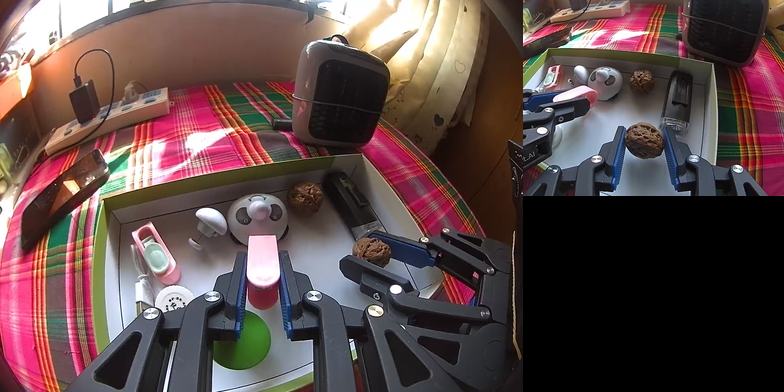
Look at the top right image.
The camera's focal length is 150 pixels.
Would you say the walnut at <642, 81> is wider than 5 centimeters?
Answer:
no
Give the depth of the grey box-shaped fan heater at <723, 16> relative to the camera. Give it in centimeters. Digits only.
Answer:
14.4
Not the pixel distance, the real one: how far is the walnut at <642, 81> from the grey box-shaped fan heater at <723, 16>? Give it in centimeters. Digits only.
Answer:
13.0
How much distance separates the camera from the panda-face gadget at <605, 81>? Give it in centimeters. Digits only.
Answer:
15.9
